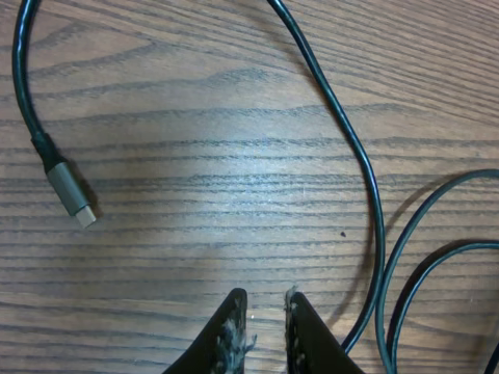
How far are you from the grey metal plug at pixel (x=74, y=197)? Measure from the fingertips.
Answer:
I estimate 9.6 centimeters.
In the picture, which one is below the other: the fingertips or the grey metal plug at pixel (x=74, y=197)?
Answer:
In the picture, the fingertips are below the grey metal plug at pixel (x=74, y=197).
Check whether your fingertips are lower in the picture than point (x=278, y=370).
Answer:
No.
